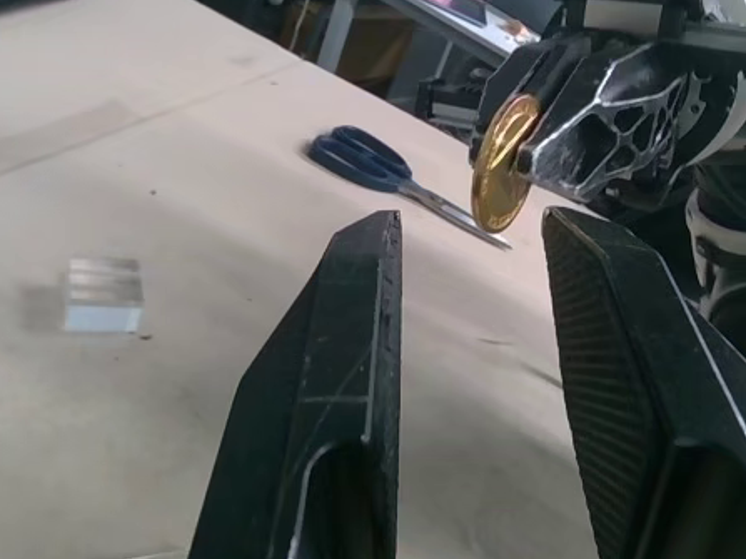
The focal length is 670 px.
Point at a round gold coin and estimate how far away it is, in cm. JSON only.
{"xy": [499, 191], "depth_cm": 11.3}
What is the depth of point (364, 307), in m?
0.070
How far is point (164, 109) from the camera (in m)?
0.471
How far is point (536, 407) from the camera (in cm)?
35.6
